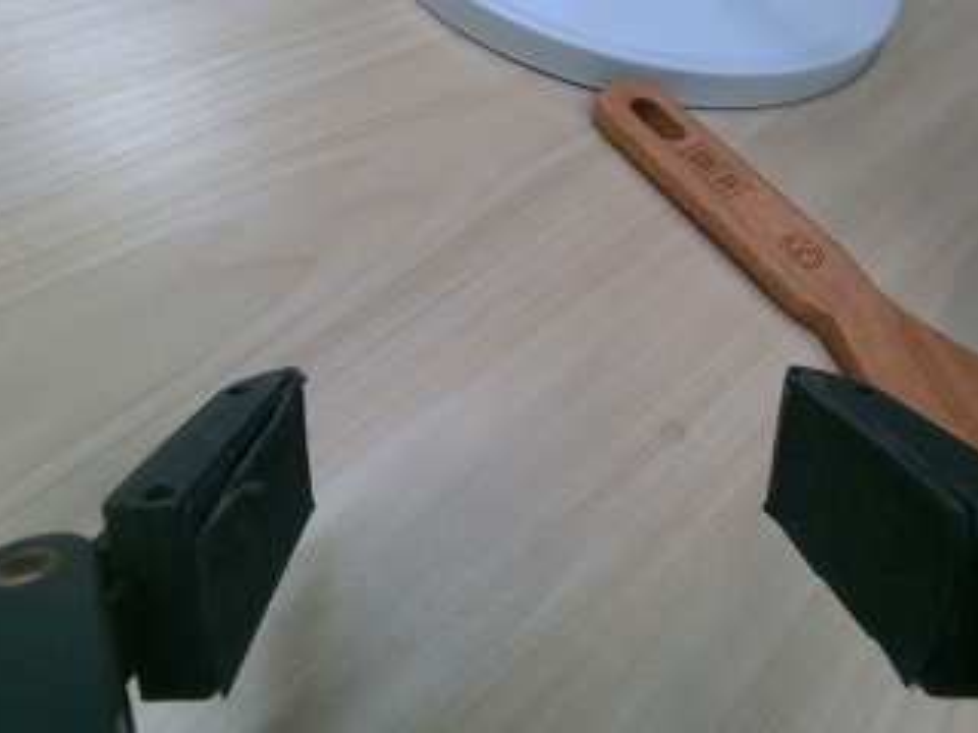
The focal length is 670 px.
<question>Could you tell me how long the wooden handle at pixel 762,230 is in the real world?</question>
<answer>about 9.8 centimeters</answer>
